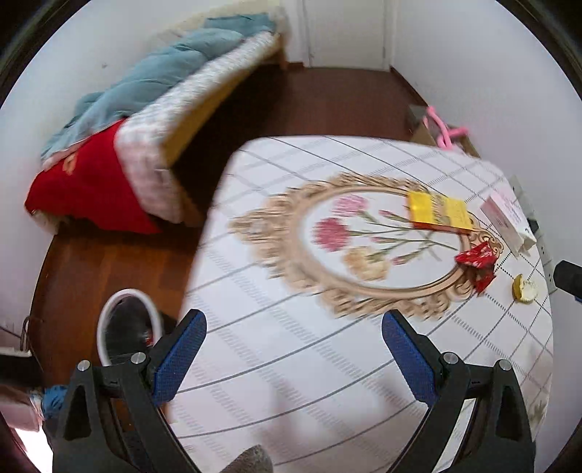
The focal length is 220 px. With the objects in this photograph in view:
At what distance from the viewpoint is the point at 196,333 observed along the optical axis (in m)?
0.097

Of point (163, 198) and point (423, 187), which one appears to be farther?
point (163, 198)

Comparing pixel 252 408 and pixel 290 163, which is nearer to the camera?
pixel 252 408

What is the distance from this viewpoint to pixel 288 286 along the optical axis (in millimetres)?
242

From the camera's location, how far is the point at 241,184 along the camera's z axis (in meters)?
0.327

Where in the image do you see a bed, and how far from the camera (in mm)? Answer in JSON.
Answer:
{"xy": [146, 120], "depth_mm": 462}

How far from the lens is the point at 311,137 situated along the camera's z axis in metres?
0.370

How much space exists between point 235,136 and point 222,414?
129.1cm

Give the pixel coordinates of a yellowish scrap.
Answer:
[524, 287]

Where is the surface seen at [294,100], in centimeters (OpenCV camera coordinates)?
(0.9, -103.4, 132.8)

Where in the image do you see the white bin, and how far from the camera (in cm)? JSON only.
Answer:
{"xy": [126, 328], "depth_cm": 47.7}

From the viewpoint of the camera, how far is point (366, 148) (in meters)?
0.343

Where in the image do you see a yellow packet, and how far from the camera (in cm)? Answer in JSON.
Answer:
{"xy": [438, 213], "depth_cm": 25.1}

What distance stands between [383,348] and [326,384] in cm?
6.8

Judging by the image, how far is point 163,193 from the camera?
1.833 feet

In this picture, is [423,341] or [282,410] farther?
[282,410]

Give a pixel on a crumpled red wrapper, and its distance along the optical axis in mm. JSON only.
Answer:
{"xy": [477, 260], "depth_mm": 205}

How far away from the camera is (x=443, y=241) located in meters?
0.245

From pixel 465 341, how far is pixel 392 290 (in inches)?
4.53

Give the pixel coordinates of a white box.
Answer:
(507, 222)

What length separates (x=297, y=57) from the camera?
1.692 m

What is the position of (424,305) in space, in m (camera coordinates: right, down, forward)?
(0.146, 0.064, 0.211)

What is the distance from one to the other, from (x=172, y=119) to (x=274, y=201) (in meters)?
0.474
